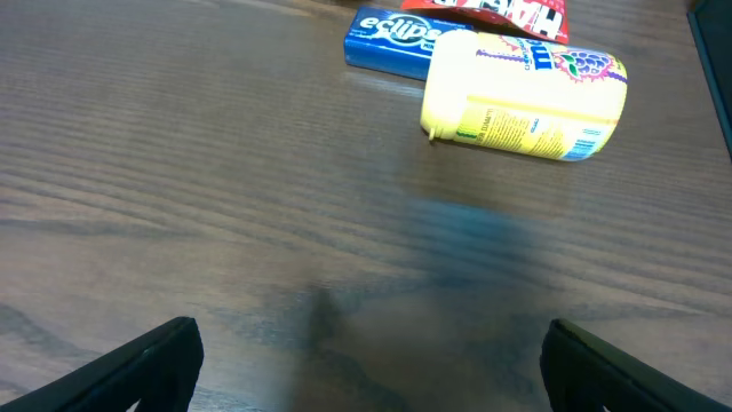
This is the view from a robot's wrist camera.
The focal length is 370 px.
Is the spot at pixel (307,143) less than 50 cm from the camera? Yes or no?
yes
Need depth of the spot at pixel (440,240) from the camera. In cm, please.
roughly 19 cm
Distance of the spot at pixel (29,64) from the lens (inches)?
roughly 10 in
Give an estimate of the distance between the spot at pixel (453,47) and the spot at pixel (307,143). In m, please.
roughly 0.10 m
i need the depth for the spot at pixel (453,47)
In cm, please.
roughly 18 cm
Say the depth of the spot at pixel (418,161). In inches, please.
roughly 8 in
